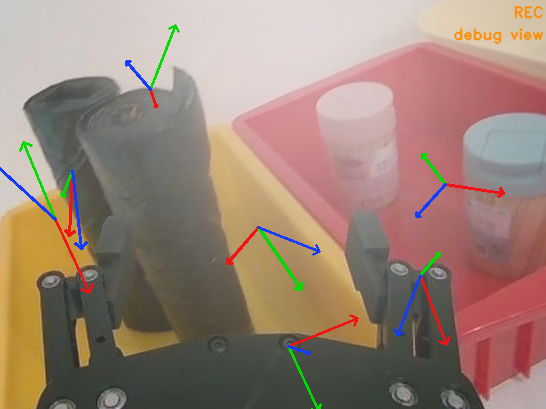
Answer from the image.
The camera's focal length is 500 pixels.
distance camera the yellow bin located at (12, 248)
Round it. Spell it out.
Thirty-one centimetres
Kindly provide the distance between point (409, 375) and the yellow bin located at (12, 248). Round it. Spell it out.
Twenty-eight centimetres
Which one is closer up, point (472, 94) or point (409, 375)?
Point (409, 375)
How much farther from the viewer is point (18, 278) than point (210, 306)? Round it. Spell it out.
Five centimetres
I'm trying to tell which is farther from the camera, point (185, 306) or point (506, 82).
Point (506, 82)
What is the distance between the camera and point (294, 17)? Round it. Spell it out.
Forty-five centimetres
